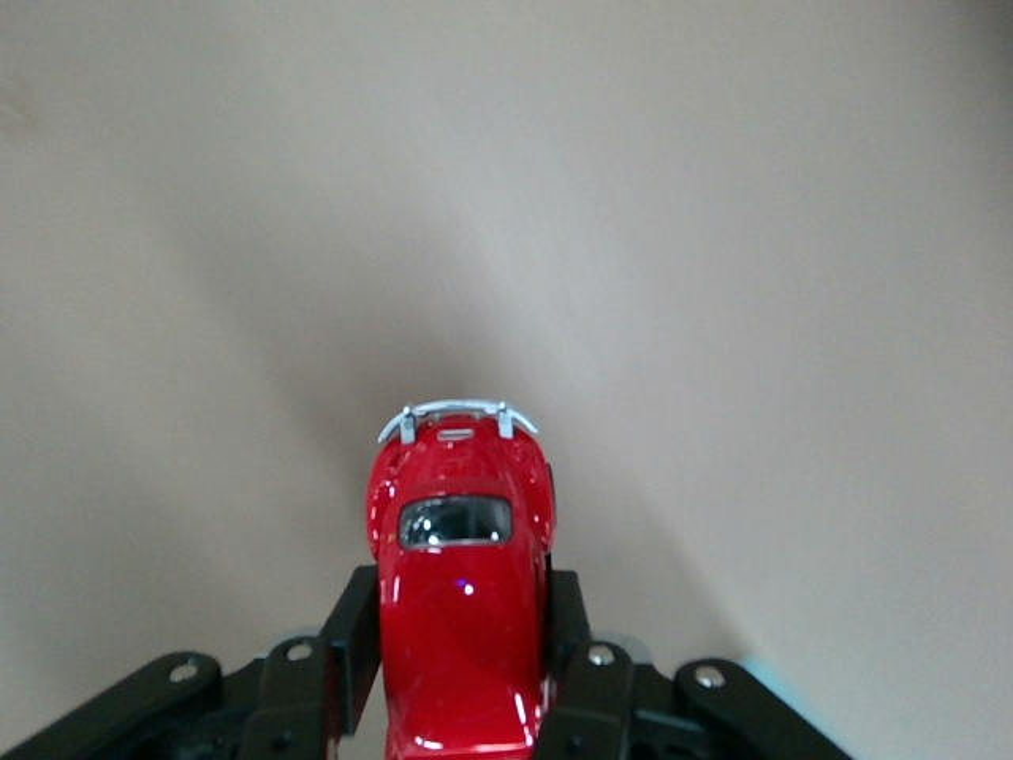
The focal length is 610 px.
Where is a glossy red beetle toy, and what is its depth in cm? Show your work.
Pixel: (459, 499)
Edges: (380, 579), (545, 579)
Apparent span = 545 - 380 = 165 px
Real span ≈ 3.8 cm
Depth = focal length * real span / apparent span = 610 * 3.8 / 165 = 14.0 cm
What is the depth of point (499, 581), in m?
0.134
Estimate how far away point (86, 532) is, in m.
0.319
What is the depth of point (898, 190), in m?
0.310
